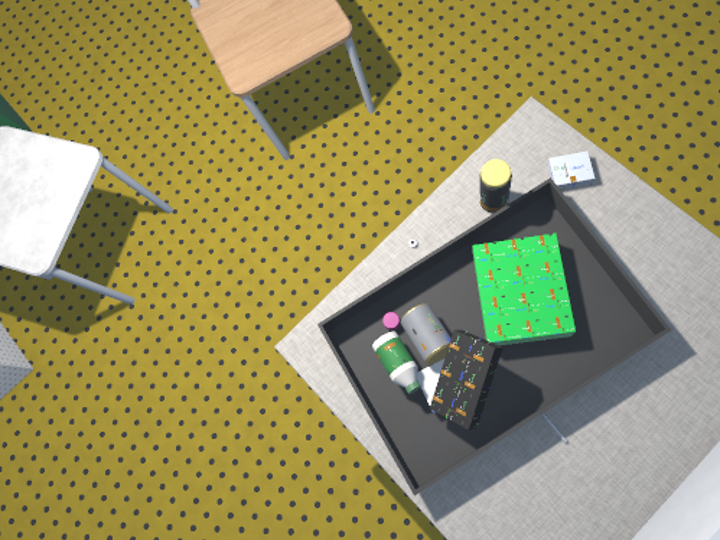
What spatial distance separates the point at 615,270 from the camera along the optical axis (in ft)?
3.71

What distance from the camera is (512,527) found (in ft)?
3.57

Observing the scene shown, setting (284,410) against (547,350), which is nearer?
(547,350)

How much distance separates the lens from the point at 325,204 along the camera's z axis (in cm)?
212.7

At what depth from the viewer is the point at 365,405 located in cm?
113.9

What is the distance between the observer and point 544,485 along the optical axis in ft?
3.60

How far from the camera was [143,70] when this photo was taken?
8.125 feet

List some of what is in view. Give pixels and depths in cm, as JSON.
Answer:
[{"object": "bottle", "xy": [397, 361], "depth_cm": 114.0}, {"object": "jar", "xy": [495, 185], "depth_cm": 113.3}, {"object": "box", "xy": [572, 171], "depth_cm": 123.4}, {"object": "can", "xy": [426, 332], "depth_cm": 113.6}]

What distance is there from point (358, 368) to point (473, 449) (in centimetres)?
30.0

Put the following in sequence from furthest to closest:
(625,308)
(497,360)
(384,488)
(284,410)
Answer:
(284,410) > (384,488) > (625,308) > (497,360)

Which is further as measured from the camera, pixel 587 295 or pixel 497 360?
pixel 587 295

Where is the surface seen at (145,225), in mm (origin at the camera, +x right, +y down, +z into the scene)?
(-842, -172, 2257)

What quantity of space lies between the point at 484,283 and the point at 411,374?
0.805ft

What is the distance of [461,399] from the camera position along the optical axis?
1.07 meters

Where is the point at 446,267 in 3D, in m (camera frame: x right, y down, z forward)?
(0.198, -0.004, 1.258)

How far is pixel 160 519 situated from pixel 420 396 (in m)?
1.22

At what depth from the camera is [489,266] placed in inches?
46.34

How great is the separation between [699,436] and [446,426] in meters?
0.50
